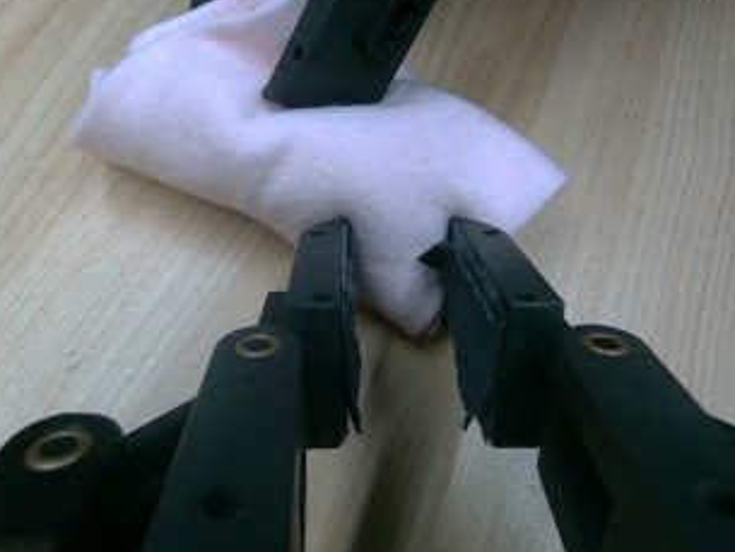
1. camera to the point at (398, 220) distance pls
9.3 cm
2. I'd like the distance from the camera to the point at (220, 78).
9.7 cm
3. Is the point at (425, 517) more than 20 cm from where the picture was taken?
nope
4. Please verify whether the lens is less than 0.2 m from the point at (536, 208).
yep
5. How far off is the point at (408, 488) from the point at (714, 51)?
14.9 cm
